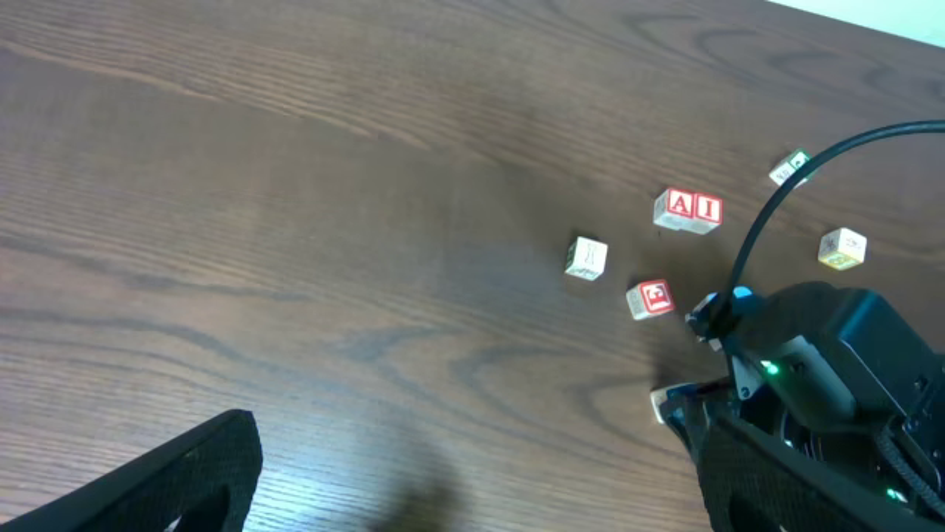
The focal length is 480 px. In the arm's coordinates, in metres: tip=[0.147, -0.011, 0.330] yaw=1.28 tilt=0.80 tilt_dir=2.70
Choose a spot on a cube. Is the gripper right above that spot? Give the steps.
Cube: pixel (647, 296)
Going straight down, the gripper lands at: (413, 431)
Gap right in the picture ≈ 0.212 m
Gap up in the picture ≈ 0.123 m
Picture right, in the arm's axes = (cos(yaw), sin(yaw)) = (cos(1.28), sin(1.28)) = (0.287, 0.958)
Picture up, in the arm's axes = (-sin(yaw), cos(yaw)) = (-0.958, 0.287)
Move = gap right × picture right + gap up × picture up = 0.212 × (0.287, 0.958) + 0.123 × (-0.958, 0.287) = (-0.057, 0.238) m
Goal = tip + move = (0.147, -0.011) + (-0.057, 0.238) = (0.090, 0.227) m
Length of the move = √((-0.057)² + 0.238²) = 0.245 m
Lined up (within 0.02 m)? 0.245 ≥ 0.02, so no
